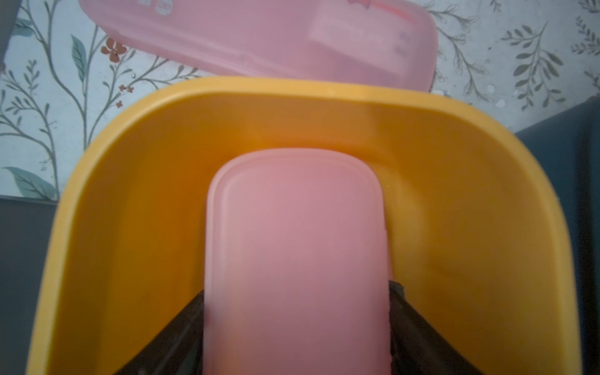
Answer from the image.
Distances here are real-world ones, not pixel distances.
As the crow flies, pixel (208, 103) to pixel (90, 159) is 40 mm.
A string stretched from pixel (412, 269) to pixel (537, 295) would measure 52 mm.
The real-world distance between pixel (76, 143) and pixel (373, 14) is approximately 204 mm.
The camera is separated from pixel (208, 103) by 74 mm.
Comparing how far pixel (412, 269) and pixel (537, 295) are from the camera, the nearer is pixel (537, 295).
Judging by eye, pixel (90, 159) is 66 mm from the camera.
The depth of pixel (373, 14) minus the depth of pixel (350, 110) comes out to 57 mm.
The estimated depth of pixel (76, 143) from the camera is 132 mm.
